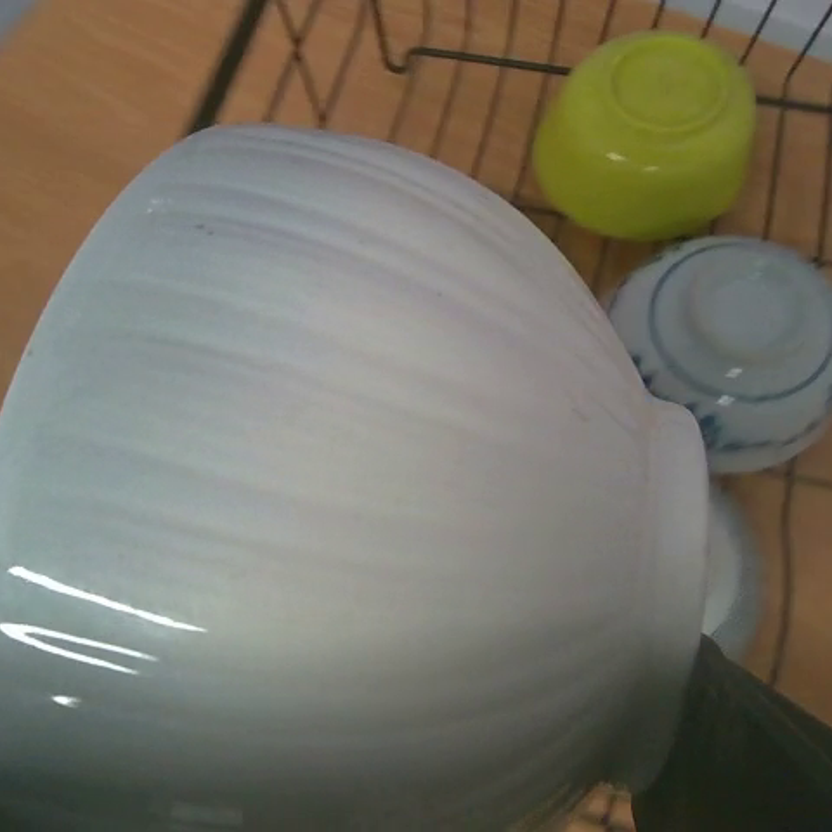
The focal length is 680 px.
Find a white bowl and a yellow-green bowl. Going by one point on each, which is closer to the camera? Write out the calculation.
White bowl: at (732, 328), depth: about 28.3 cm
Yellow-green bowl: at (643, 137), depth: about 32.5 cm
Compare the depths: 28.3 < 32.5
Answer: white bowl
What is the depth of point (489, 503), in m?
0.061
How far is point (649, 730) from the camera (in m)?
0.074
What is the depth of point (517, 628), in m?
0.060
